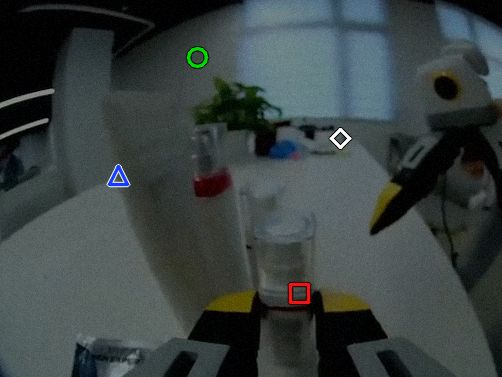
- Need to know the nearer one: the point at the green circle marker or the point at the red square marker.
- the point at the red square marker
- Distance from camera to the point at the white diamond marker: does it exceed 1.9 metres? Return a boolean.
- false
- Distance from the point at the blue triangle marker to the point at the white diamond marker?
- 1.17 metres
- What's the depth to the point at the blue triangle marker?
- 0.08 metres
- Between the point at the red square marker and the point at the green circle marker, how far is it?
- 2.81 metres
